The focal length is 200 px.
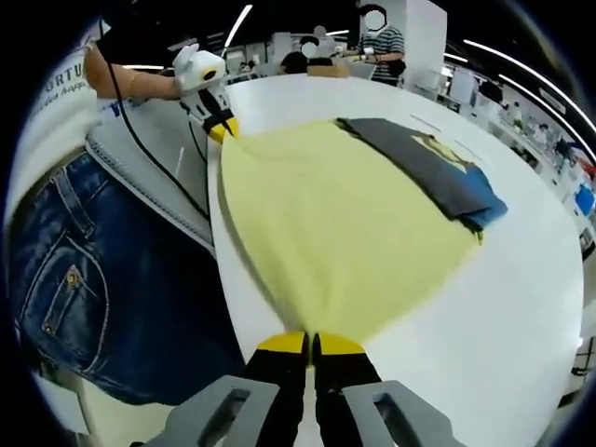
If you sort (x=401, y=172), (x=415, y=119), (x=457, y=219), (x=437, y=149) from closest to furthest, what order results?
(x=457, y=219) → (x=401, y=172) → (x=437, y=149) → (x=415, y=119)

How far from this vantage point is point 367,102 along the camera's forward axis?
0.501 m

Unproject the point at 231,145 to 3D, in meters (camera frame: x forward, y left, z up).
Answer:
(0.252, 0.114, 0.139)

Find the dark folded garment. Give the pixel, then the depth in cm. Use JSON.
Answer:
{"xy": [438, 172], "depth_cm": 22.7}

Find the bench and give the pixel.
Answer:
(503,307)

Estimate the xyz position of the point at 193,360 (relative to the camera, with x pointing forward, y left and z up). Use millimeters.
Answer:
(144, 114, -120)

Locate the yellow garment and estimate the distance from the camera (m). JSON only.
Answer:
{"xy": [326, 223], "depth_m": 0.170}

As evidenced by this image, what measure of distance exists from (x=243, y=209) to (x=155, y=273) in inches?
4.08

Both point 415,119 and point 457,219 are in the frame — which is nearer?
point 457,219

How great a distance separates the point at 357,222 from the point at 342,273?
5.5cm

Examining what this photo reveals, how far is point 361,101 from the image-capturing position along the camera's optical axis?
516 mm

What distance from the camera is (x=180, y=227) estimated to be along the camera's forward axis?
169 mm

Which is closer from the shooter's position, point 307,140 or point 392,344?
point 392,344

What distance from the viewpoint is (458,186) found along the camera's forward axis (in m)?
0.206

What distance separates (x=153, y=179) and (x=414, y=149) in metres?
0.364

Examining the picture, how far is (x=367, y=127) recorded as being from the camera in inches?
12.53

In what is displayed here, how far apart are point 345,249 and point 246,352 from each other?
109 millimetres

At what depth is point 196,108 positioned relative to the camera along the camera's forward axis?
0.759 ft

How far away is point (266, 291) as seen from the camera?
14.7 centimetres

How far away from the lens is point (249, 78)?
366.7 cm
